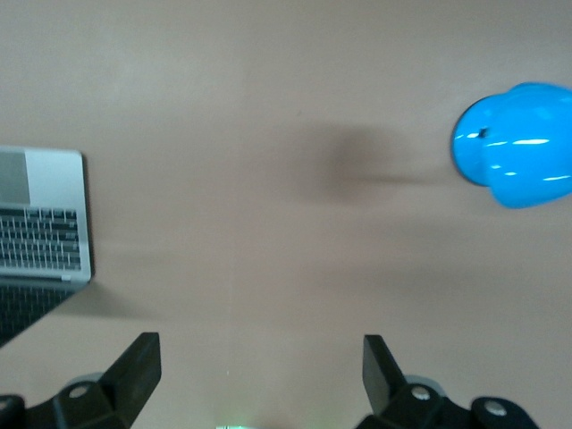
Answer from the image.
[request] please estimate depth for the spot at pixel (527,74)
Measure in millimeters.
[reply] Around 514 mm.
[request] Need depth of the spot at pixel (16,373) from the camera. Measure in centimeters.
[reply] Around 61.6 cm.
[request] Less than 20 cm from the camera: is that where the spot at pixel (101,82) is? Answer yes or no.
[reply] No
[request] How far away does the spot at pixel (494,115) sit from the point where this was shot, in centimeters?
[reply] Roughly 31.2 cm from the viewpoint.
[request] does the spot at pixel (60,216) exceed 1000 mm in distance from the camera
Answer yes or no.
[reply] No
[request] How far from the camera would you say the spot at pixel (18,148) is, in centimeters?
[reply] Approximately 52.1 cm.
